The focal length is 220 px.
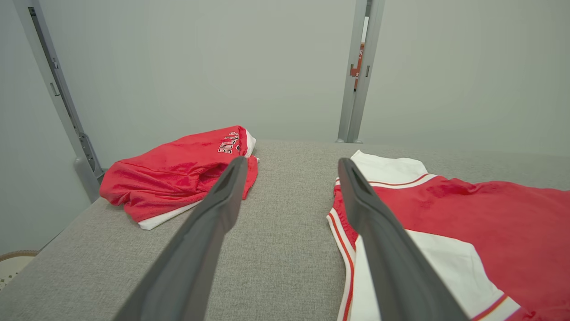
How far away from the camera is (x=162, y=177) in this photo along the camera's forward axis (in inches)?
12.66

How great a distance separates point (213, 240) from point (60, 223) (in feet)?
2.671

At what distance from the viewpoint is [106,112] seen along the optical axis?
782mm

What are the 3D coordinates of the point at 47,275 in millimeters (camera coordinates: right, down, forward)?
(-247, 120, 219)

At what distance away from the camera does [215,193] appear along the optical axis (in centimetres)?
8.4

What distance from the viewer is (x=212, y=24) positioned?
0.645 m

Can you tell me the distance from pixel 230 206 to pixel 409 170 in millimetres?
363

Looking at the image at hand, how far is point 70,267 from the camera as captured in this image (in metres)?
0.226

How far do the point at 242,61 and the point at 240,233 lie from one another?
596 millimetres

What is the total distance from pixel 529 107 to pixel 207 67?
1125 millimetres

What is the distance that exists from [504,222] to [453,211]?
6.0 cm

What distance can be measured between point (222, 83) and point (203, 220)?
2.408ft

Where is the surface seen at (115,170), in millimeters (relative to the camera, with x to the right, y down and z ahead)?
(-248, 15, 321)

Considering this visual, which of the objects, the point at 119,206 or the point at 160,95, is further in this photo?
the point at 160,95

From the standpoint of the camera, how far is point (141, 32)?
655mm

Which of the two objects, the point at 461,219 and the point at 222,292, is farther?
the point at 461,219

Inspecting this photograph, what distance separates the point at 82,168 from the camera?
2.122 ft

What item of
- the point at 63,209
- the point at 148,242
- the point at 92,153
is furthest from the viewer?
the point at 92,153

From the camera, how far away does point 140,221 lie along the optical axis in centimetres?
26.7

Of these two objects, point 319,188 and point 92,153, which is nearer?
point 319,188

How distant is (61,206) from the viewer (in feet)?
1.954

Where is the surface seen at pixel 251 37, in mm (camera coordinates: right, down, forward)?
(-100, -376, 661)

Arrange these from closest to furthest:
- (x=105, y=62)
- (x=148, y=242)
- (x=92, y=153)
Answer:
(x=148, y=242)
(x=105, y=62)
(x=92, y=153)
